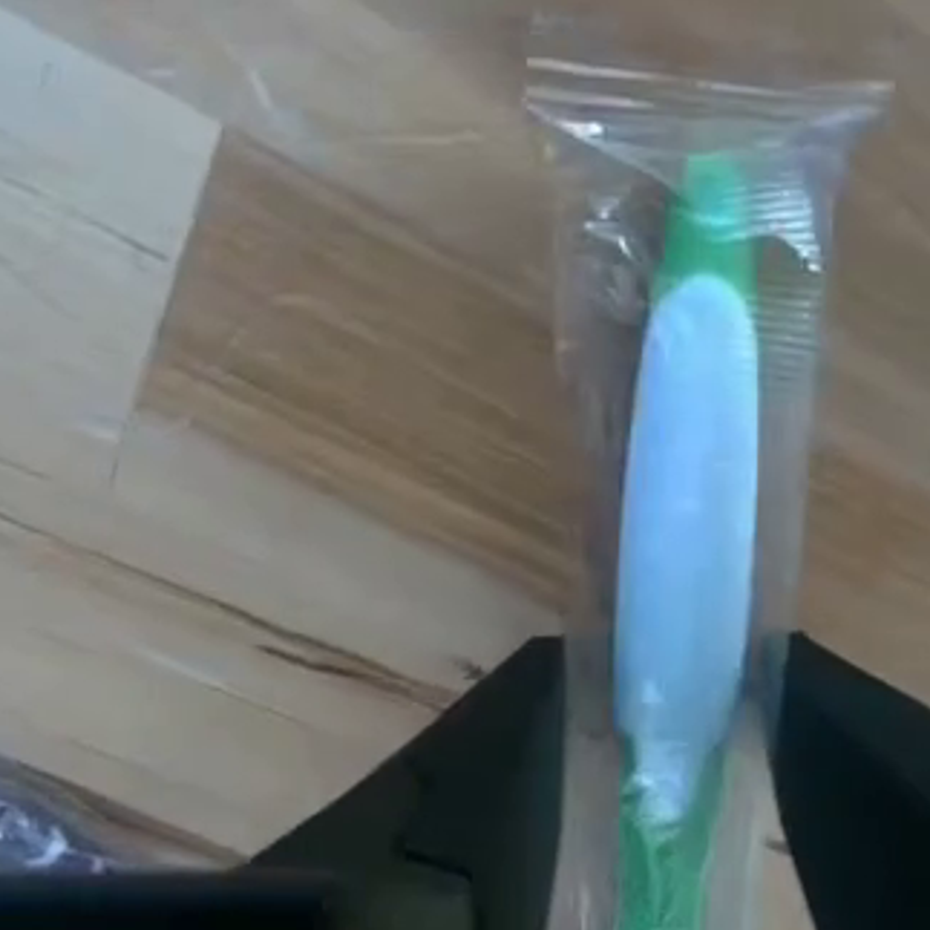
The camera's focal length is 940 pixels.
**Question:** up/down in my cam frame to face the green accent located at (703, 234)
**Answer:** up

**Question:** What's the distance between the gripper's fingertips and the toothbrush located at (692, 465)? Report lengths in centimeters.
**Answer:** 3.1 cm

